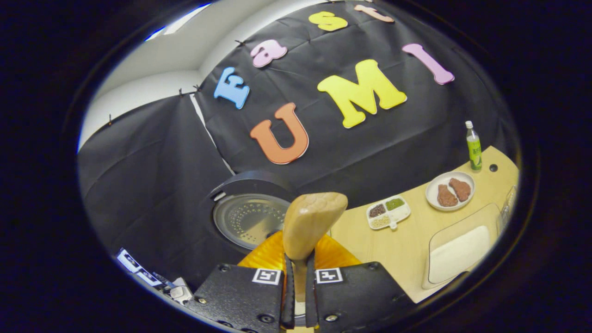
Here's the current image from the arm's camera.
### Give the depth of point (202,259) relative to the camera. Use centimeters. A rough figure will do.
Roughly 58 centimeters.

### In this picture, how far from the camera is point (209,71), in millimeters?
Roughly 766 millimeters.

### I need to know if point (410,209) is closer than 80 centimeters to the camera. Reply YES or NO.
YES.

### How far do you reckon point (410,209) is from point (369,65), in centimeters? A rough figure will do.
Roughly 70 centimeters.

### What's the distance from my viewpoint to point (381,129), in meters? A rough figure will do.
Roughly 0.55 meters.

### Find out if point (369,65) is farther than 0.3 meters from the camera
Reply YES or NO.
YES.

